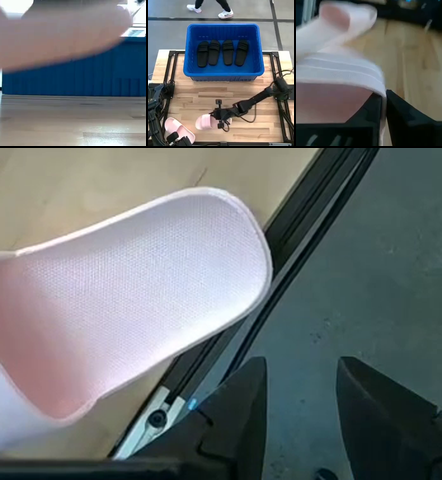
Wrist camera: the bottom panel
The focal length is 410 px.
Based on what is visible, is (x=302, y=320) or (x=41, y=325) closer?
(x=41, y=325)

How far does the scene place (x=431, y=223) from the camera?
1.03 metres

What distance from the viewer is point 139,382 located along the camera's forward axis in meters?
0.27

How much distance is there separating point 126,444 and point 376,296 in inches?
37.08

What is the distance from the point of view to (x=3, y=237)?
27.1 cm

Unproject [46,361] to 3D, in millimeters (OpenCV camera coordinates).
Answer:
(-95, 26, 240)

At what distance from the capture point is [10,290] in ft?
0.78

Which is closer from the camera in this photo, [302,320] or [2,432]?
[2,432]

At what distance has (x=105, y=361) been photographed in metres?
0.25

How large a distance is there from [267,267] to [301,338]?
89.9 cm

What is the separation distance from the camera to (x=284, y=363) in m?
1.11

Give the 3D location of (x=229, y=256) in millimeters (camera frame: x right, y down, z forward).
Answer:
(5, -33, 235)

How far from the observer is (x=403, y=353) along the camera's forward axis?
3.583ft

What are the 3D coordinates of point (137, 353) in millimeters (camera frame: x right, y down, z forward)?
(-48, 23, 251)

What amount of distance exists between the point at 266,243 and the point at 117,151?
109 millimetres

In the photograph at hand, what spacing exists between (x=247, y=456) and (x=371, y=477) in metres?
0.03

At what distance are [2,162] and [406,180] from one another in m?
1.01

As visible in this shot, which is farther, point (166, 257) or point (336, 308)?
point (336, 308)

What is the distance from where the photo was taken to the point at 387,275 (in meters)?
1.06

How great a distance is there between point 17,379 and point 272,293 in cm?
15.1

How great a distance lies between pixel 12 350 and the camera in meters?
0.23
